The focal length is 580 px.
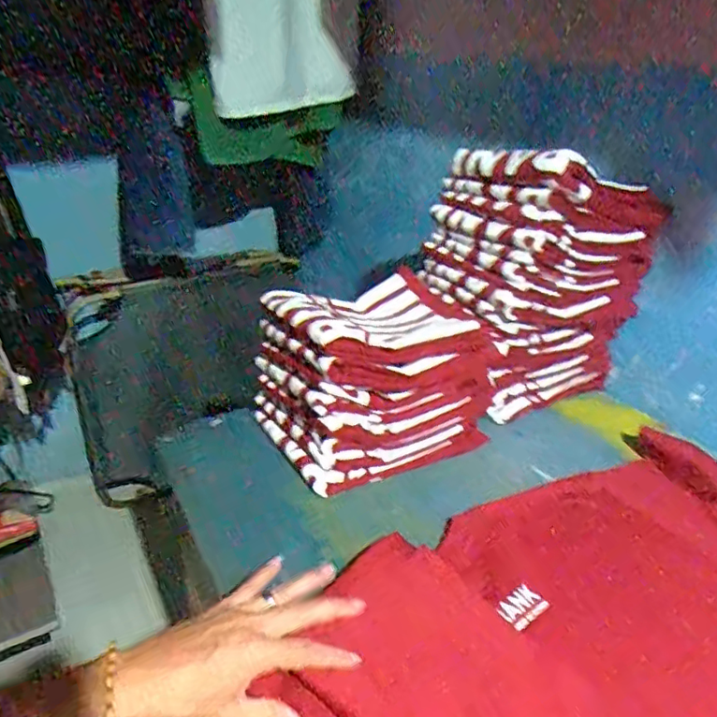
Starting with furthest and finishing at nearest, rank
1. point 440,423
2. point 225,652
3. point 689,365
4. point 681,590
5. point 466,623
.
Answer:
point 689,365 > point 440,423 > point 681,590 > point 466,623 > point 225,652

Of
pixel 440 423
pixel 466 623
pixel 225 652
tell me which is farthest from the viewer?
pixel 440 423

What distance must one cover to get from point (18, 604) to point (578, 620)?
3.584 feet

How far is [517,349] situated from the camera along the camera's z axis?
0.80 meters

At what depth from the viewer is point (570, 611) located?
57.3cm

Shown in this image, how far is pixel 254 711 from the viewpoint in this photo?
0.44 metres

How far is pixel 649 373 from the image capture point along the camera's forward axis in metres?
0.91

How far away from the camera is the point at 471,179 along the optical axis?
32.44 inches

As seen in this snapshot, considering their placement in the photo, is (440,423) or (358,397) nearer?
(358,397)

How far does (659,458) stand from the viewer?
74.8 cm

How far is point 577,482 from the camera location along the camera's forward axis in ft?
2.38

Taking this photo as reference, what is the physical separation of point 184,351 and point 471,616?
1.743 ft

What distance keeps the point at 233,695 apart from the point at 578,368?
0.69m

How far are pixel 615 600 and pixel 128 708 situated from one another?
1.525 feet

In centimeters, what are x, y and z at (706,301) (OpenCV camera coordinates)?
(50.4, -8.2, 84.0)

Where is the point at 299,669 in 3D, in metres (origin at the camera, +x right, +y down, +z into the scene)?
(-0.047, 0.245, 0.456)

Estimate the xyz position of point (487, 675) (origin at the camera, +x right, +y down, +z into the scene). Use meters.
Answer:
(0.113, 0.278, 0.509)

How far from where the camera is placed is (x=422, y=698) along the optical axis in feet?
1.57

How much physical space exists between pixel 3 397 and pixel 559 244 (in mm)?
1033

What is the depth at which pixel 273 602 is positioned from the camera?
493 mm

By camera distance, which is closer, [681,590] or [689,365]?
[681,590]

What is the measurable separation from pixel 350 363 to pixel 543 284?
0.30 meters

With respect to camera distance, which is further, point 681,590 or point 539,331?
point 539,331
